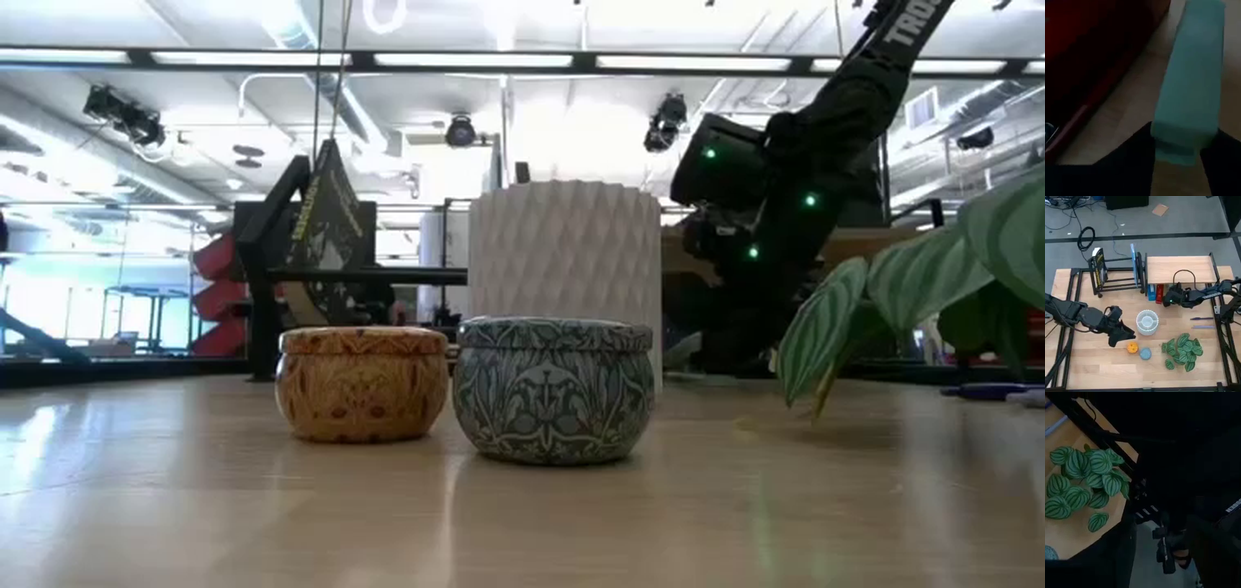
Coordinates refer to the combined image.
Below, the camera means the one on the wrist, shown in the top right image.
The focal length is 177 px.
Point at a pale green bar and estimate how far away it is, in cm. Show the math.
Location: (1191, 93)
Endpoints: (1165, 74), (1220, 87)
Size in the image = √((1220 − 1165)² + (87 − 74)²) = 57 px
Actual size ≈ 2.7 cm
Distance from the camera = focal length × actual size / size in the image = 177 × 2.7 / 57 = 8.4 cm
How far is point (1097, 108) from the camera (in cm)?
13.9
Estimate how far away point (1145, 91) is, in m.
0.147
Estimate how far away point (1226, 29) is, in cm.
17.7
